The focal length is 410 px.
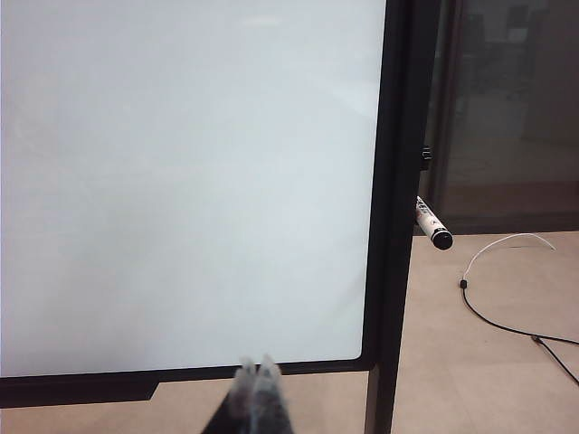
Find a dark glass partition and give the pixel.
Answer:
(516,109)

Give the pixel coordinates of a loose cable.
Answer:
(499,325)

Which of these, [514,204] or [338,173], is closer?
[338,173]

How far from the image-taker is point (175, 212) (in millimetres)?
380

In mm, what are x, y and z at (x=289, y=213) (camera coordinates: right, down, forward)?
(-4, -2, 388)

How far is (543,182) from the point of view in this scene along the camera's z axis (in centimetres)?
230.6

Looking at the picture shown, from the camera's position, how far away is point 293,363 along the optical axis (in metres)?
0.46

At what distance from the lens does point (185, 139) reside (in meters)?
0.35

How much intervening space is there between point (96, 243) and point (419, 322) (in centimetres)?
146.6

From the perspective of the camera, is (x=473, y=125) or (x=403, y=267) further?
(x=473, y=125)

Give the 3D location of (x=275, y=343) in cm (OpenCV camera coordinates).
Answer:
(-2.1, 13.8, 44.5)

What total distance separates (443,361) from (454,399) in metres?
0.17

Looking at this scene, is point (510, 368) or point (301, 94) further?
point (510, 368)

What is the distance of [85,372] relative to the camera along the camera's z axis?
44.1cm

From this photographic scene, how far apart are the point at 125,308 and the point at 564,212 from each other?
8.538ft

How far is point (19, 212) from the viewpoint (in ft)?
1.21

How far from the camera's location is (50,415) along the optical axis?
1.22 m

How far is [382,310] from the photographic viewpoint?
0.42 meters

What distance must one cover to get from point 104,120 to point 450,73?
2.05 metres
